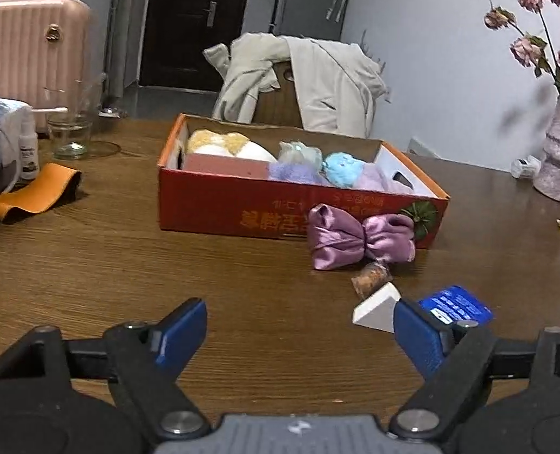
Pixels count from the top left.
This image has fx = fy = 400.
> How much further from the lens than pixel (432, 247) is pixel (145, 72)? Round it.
approximately 3.97 meters
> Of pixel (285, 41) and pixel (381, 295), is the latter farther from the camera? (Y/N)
N
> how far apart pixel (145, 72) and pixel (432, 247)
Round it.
approximately 4.76 meters
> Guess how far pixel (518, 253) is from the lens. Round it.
approximately 0.51 meters
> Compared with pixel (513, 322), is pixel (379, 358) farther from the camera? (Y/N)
N
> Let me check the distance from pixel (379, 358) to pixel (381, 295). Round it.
approximately 0.05 meters
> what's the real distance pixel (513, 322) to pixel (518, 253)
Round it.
approximately 0.19 meters
